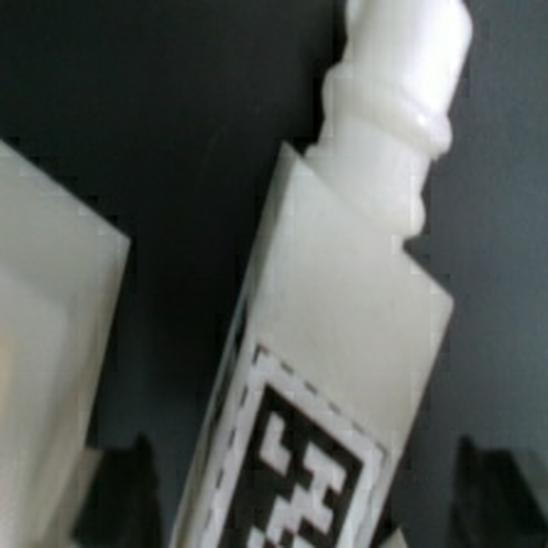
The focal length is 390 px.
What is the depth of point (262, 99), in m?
0.088
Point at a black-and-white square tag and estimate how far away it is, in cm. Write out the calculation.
Location: (294, 473)
Edge pixels: (229, 447), (369, 490)
Apparent size = sqrt((369 - 229)^2 + (490 - 447)^2) = 146 px
True size: about 2.5 cm
Distance = focal length * true size / apparent size = 390 * 2.5 / 146 = 6.7 cm
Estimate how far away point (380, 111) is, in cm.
6.5
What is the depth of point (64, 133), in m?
0.087
